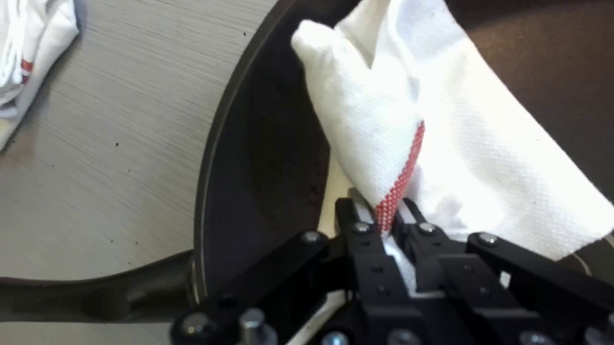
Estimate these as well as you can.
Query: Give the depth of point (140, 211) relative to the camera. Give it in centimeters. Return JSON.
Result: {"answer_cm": 28.4}
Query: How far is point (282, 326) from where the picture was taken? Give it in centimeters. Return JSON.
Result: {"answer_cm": 10.1}
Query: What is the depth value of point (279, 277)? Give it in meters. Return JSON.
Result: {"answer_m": 0.099}
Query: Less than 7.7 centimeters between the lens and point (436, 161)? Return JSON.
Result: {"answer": false}
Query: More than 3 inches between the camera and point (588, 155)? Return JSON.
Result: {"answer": true}
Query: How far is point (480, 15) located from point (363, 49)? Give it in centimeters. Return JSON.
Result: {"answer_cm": 5.4}
